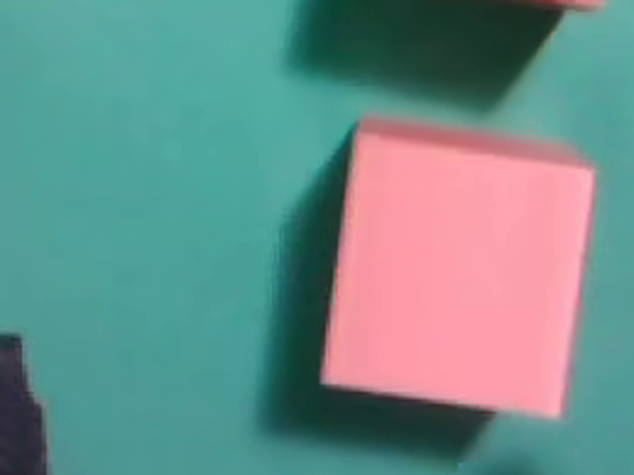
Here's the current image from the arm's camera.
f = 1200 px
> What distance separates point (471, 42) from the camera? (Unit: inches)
6.7 in
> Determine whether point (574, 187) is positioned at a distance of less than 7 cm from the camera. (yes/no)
no
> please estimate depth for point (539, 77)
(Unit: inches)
6.7 in
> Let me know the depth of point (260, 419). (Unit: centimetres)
18.3 cm
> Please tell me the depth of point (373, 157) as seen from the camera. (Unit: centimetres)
14.7 cm
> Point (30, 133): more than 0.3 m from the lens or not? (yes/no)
no
